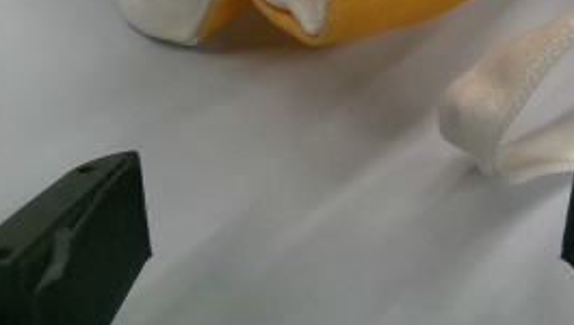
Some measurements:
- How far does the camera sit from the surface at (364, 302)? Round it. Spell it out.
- Thirteen centimetres
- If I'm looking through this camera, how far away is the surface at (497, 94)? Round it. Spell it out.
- Nine centimetres
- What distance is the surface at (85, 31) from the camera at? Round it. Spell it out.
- Sixteen centimetres
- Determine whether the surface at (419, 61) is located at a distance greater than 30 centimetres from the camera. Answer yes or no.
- No
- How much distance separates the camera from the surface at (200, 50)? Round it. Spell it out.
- Sixteen centimetres
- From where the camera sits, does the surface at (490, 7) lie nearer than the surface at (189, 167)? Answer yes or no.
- No
